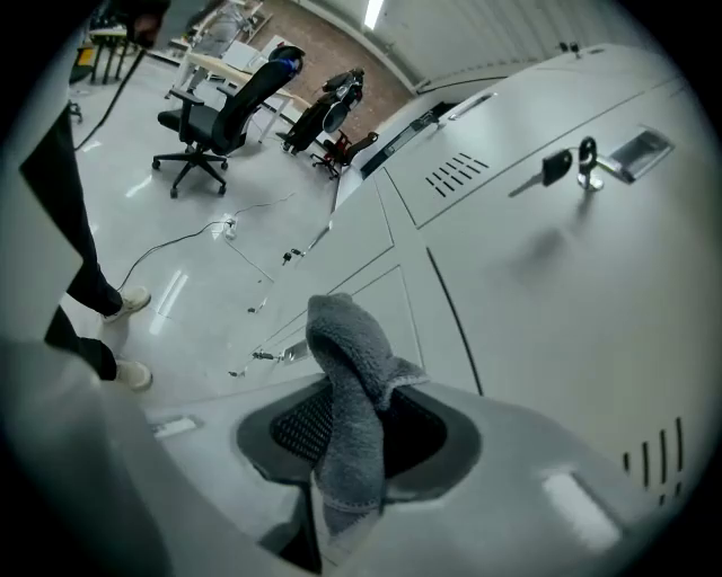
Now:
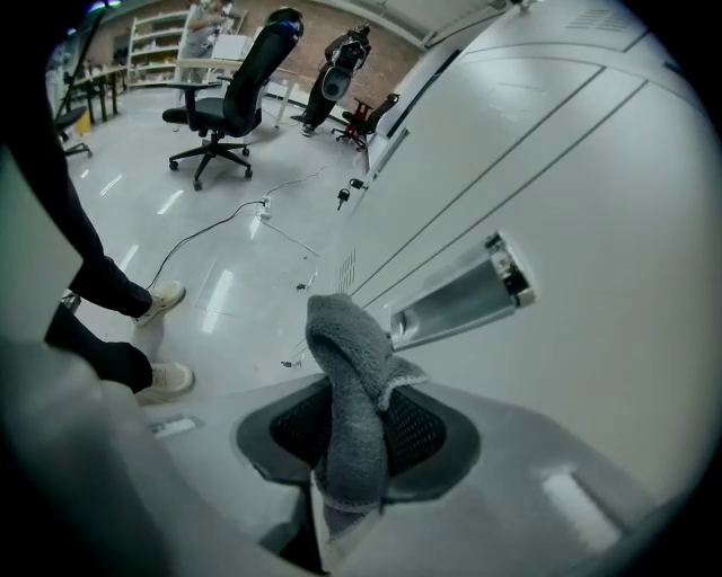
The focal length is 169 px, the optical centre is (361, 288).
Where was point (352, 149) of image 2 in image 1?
[325, 177]
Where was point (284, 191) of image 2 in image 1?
[252, 213]
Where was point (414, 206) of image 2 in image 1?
[304, 298]
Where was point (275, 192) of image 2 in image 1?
[243, 213]
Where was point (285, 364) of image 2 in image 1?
[232, 374]
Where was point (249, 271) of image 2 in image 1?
[209, 287]
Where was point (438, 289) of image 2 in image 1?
[294, 344]
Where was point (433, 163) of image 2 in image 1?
[317, 276]
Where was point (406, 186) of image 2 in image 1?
[308, 280]
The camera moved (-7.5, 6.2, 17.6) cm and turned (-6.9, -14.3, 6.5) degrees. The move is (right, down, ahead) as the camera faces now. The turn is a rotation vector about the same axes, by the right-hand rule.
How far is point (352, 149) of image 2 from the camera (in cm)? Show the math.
Match in image 1: (325, 177)
Lens distortion: too large to triangulate
Depth ≈ 221.8 cm
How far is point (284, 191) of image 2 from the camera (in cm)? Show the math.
Match in image 1: (252, 213)
Lens distortion: too large to triangulate
Depth ≈ 109.2 cm
